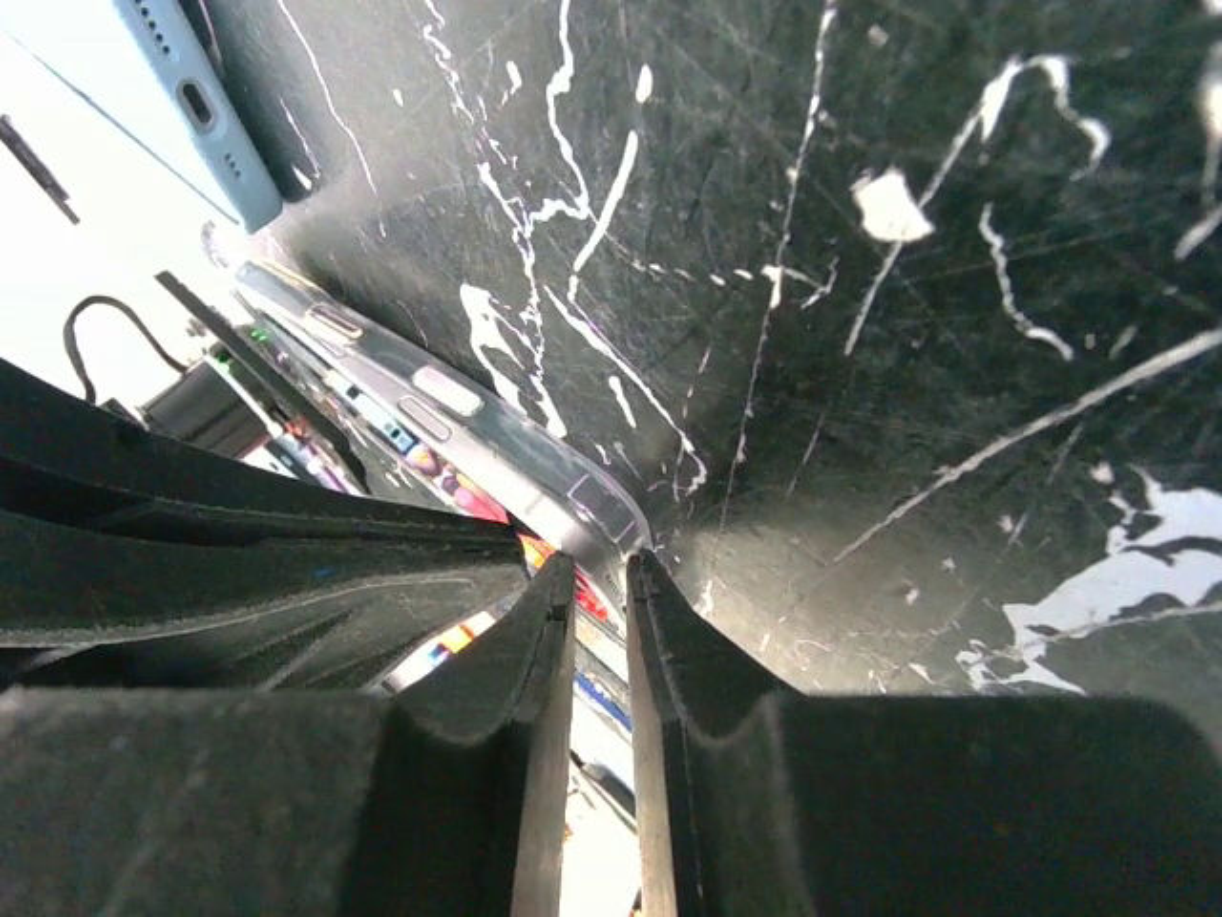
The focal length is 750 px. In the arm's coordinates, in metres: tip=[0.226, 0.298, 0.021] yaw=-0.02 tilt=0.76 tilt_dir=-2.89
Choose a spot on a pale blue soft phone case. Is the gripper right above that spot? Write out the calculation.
Pale blue soft phone case: pixel (128, 56)
Spot straight below the gripper: (604, 565)
Gap right in the picture ≈ -0.119 m
Gap up in the picture ≈ 0.057 m
Picture right, in the arm's axes = (cos(yaw), sin(yaw)) = (cos(-0.02), sin(-0.02)) = (1.000, -0.020)
Picture up, in the arm's axes = (-sin(yaw), cos(yaw)) = (0.020, 1.000)
Move = gap right × picture right + gap up × picture up = -0.119 × (1.000, -0.020) + 0.057 × (0.020, 1.000) = (-0.118, 0.059) m
New position = tip + move = (0.226, 0.298) + (-0.118, 0.059) = (0.108, 0.357) m
Length of the move = √((-0.118)² + 0.059²) = 0.132 m
Lined up (within 0.02 m)? 0.132 ≥ 0.02, so no
